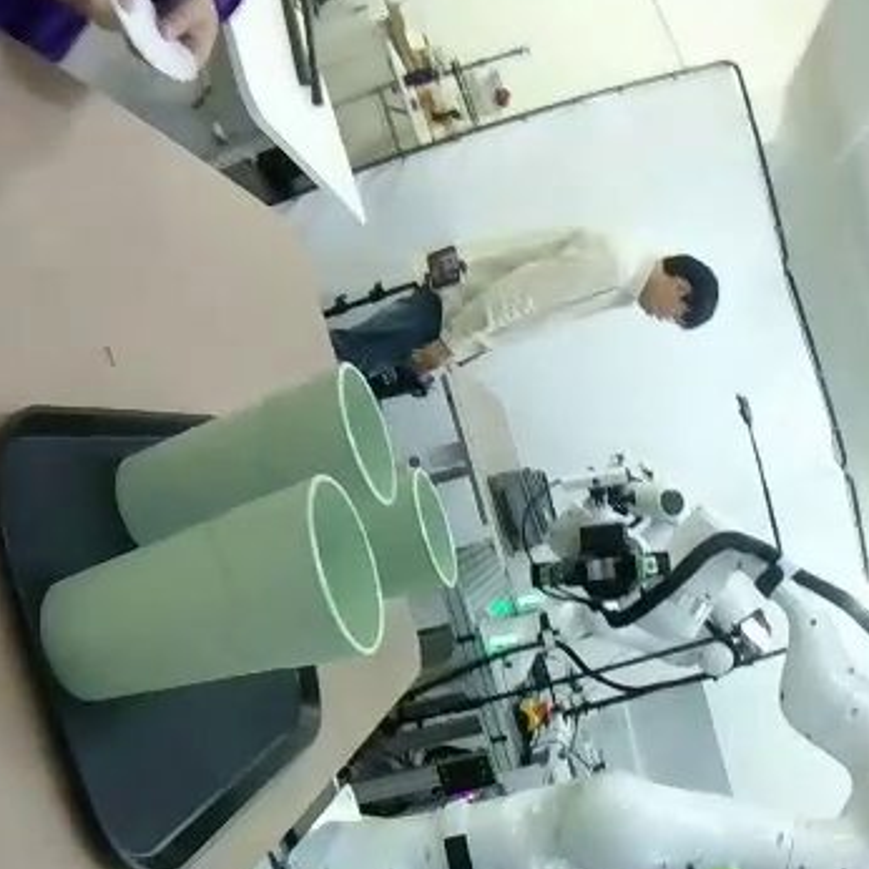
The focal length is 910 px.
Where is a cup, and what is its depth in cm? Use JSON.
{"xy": [262, 586], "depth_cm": 38.3}
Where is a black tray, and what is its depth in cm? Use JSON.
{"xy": [161, 767], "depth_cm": 49.3}
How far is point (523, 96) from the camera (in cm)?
382.3
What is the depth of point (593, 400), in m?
2.970
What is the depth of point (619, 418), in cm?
298.0
